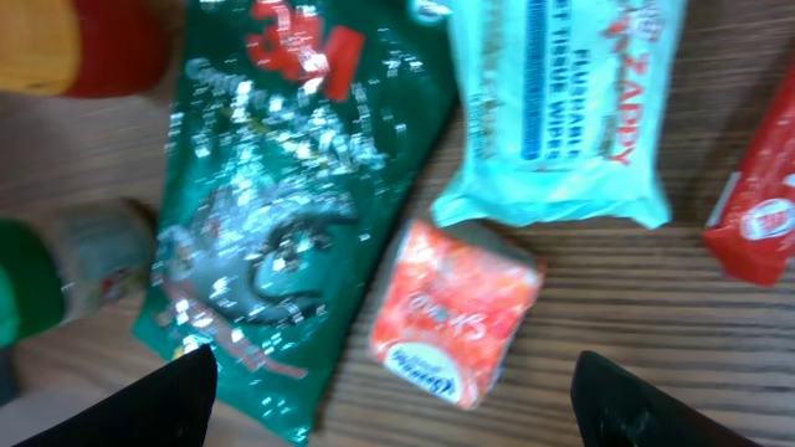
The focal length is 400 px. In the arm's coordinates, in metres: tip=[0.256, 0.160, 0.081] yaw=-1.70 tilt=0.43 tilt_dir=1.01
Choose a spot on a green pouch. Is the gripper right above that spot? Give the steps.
Green pouch: pixel (313, 106)
Where the gripper would land: (460, 273)
Error right in the picture ≈ -0.073 m
Error up in the picture ≈ 0.062 m
Picture right, in the arm's axes = (cos(yaw), sin(yaw)) = (cos(-1.70), sin(-1.70)) = (-0.129, -0.992)
Picture up, in the arm's axes = (-sin(yaw), cos(yaw)) = (0.992, -0.129)
Move = error right · picture right + error up · picture up = -0.073 · (-0.129, -0.992) + 0.062 · (0.992, -0.129) = (0.071, 0.064) m
Target = tip + move = (0.256, 0.160) + (0.071, 0.064) = (0.327, 0.224) m
Distance to move = √(0.071² + 0.064²) = 0.096 m
Lined up (within 0.02 m)? 0.096 ≥ 0.02, so no
